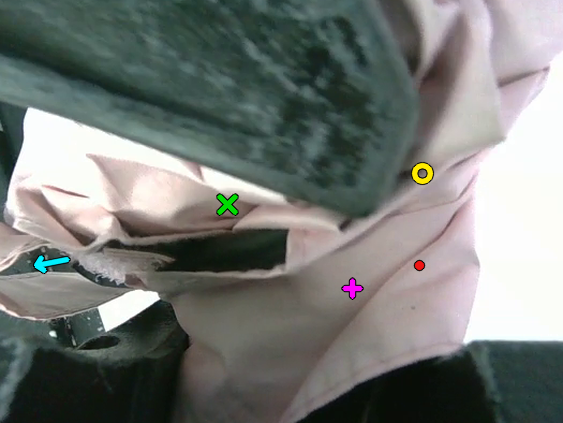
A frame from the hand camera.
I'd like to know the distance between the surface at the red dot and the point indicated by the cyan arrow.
Looks like 32.6 cm.

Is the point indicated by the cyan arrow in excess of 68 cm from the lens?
Nope.

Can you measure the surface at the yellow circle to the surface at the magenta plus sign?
Approximately 2.3 cm.

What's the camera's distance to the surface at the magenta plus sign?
Looks like 7.5 cm.

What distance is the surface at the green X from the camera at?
The surface at the green X sits about 7.9 cm away.

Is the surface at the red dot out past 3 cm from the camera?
Yep.

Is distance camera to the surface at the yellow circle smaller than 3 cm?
Nope.

